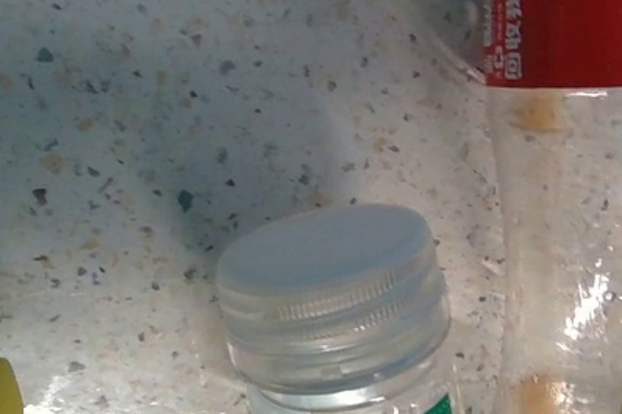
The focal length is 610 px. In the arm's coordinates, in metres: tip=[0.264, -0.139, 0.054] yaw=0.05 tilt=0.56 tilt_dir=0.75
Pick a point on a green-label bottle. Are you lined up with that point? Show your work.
Green-label bottle: at (343, 327)
Going straight down, the gripper lands at: (312, 386)
Error right in the image ≈ 0.004 m
Error up in the image ≈ 0.010 m
Image right, in the arm's axes = (cos(yaw), sin(yaw)) = (cos(0.05), sin(0.05)) = (0.999, 0.050)
Image up, in the arm's axes = (-sin(yaw), cos(yaw)) = (-0.050, 0.999)
Move = error right × image right + error up × image up = 0.004 × (0.999, 0.050) + 0.010 × (-0.050, 0.999) = (0.003, 0.010) m
New position = tip + move = (0.264, -0.139) + (0.003, 0.010) = (0.267, -0.129) m
Length of the move = √(0.003² + 0.010²) = 0.010 m
Lined up (within 0.02 m)? 0.010 < 0.02, so yes
